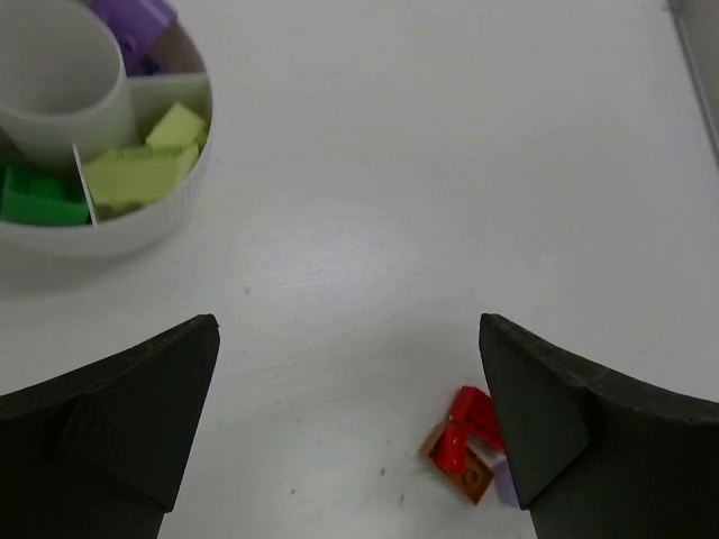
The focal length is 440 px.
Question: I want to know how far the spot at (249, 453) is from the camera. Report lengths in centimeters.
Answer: 30.6

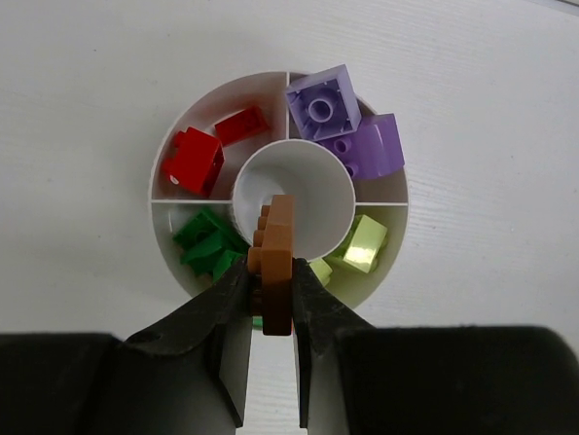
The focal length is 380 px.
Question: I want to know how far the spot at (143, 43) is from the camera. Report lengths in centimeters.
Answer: 28.7

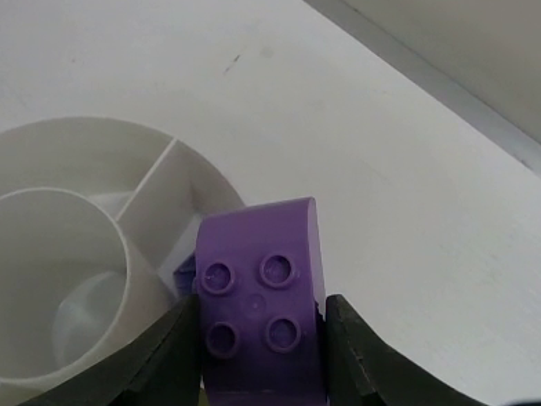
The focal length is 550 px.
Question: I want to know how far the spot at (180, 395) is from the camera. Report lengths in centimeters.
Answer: 10.7

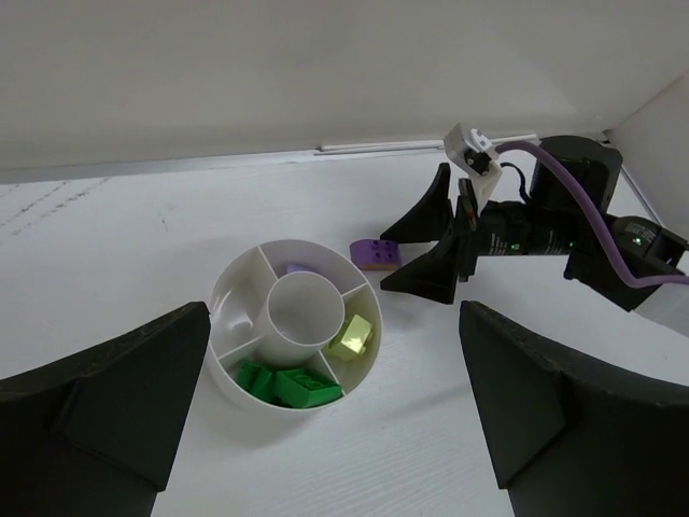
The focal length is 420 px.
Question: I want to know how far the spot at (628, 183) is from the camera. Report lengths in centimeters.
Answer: 79.5

